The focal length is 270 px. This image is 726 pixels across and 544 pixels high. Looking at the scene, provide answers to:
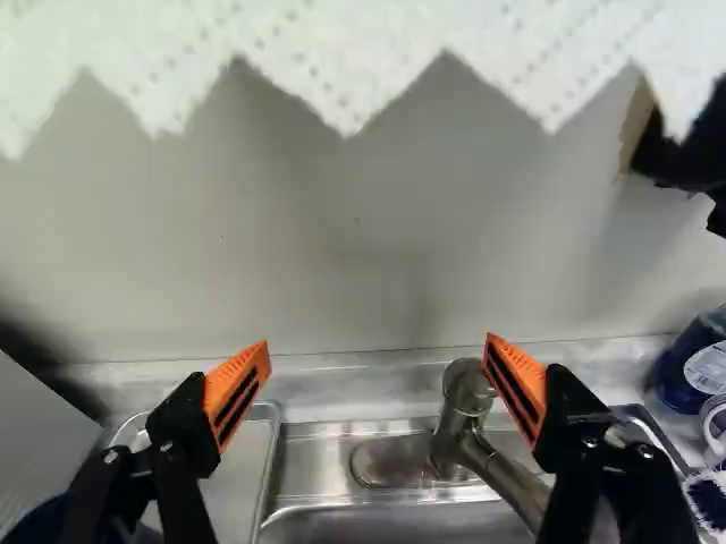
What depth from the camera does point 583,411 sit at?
10.7 cm

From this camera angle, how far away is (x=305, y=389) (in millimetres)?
391

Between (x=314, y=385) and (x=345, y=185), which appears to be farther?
(x=314, y=385)

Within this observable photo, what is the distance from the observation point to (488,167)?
23.5 cm

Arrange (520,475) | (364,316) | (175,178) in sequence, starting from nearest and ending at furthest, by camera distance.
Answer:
1. (520,475)
2. (175,178)
3. (364,316)

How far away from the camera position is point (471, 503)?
33.0 cm

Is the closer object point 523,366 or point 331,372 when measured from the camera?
point 523,366

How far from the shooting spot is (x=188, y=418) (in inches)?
4.32

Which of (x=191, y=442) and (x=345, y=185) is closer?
(x=191, y=442)

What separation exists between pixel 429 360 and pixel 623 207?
274 millimetres

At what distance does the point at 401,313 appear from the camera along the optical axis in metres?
0.343

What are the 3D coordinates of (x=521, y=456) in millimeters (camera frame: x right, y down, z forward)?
(195, 229, 354)

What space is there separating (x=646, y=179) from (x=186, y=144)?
40.5 centimetres

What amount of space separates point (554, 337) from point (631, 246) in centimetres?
15.1

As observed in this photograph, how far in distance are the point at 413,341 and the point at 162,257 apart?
312 millimetres

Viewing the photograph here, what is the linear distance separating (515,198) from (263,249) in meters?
0.252

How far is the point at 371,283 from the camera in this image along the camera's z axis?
312 mm

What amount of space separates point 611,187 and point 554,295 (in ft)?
0.440

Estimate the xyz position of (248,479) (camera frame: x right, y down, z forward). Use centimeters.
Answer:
(-15.9, 25.2, 34.3)

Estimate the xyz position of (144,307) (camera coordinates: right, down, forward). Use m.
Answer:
(-0.275, 0.030, 0.323)

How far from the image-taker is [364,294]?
1.055ft

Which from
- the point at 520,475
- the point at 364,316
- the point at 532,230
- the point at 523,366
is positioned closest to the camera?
the point at 523,366

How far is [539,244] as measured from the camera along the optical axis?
0.286m
